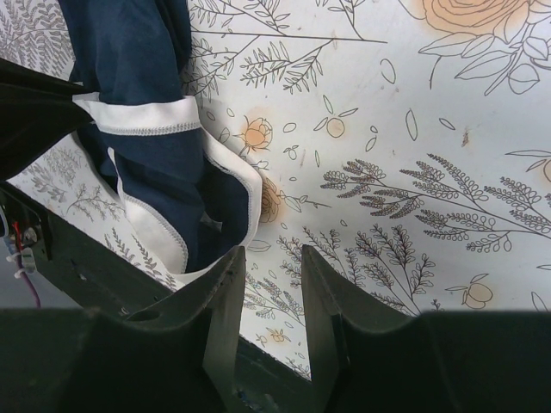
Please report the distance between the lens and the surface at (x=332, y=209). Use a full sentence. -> The estimated depth of the surface at (x=332, y=209) from the camera is 6.9 in.
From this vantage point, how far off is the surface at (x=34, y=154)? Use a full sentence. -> The depth of the surface at (x=34, y=154) is 8.7 in.
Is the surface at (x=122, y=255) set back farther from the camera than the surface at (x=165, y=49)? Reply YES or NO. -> YES
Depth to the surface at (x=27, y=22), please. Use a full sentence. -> The surface at (x=27, y=22) lies at roughly 10.9 in from the camera.
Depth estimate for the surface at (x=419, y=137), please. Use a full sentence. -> The surface at (x=419, y=137) has a depth from the camera of 5.6 in.
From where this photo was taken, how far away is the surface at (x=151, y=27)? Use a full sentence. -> From the viewpoint of this photo, the surface at (x=151, y=27) is 6.7 in away.
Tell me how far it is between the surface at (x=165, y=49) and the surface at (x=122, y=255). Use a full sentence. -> A straight line from the surface at (x=165, y=49) to the surface at (x=122, y=255) would be 8.2 in long.
